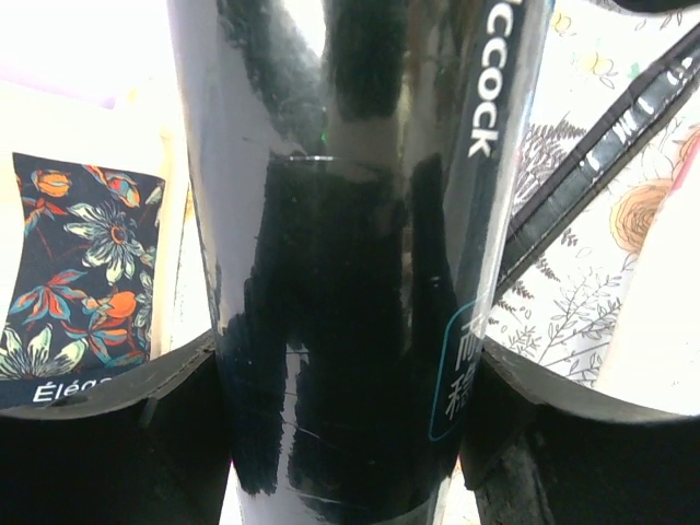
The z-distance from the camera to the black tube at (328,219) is 7 centimeters.
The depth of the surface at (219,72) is 6 centimeters.
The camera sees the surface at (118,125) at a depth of 40 centimeters.
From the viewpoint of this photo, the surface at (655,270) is 18 centimeters away.
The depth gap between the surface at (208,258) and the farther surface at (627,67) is 15 centimeters.
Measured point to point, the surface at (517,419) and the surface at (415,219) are 4 centimeters apart.
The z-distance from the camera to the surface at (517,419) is 8 centimeters.
